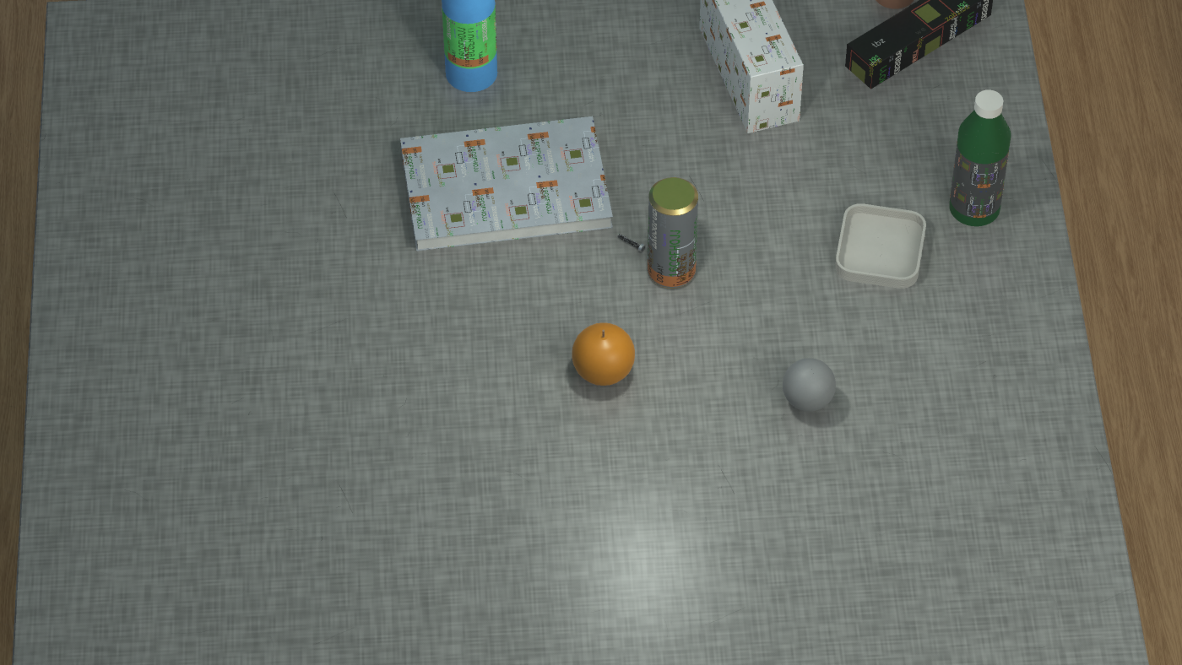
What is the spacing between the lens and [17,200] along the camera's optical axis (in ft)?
15.466

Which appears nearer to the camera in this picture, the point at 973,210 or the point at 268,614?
the point at 268,614

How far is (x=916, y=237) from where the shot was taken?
3746 mm

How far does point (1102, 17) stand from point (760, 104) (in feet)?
4.128

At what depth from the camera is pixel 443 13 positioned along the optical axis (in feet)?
12.488

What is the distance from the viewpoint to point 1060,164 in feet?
15.584

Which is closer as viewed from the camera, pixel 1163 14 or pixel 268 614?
pixel 268 614

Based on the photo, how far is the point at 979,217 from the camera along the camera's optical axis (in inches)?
147.52

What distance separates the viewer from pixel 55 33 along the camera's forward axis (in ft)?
12.928

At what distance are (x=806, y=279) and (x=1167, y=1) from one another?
1.432 meters

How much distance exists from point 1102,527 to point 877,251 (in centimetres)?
42.5

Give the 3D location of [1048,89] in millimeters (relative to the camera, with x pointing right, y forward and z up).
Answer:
(654, 4835, 347)

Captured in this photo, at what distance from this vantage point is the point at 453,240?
3.738 m

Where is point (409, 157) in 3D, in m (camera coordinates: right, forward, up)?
(-0.204, 3.797, 0.197)

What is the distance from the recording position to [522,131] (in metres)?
3.821

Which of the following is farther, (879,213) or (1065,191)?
(1065,191)

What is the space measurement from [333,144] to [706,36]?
45.4 centimetres
